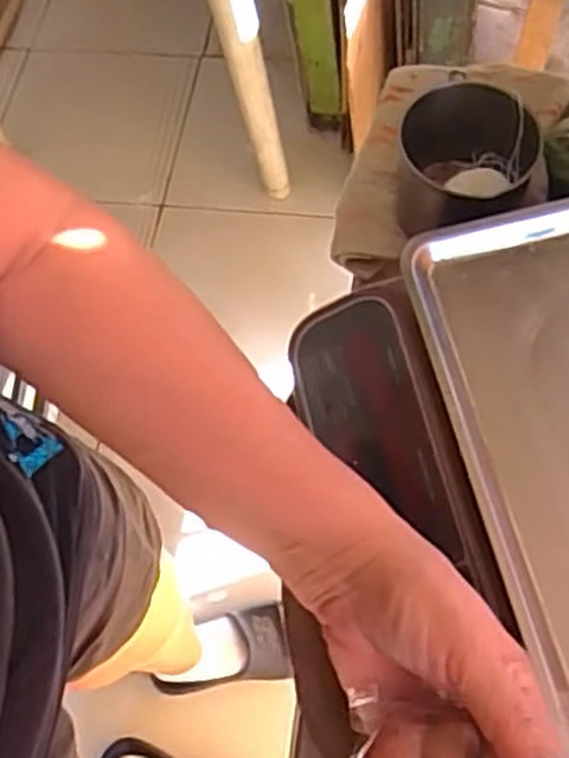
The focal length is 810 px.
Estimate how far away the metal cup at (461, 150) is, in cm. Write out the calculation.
Edges: (466, 81), (466, 222)
Physical size ≈ 12.1 cm
Size in pixels = 222 - 81 = 141 px
Distance from the camera = focal length * physical size / size in pixels = 810 * 12.1 / 141 = 69.5 cm
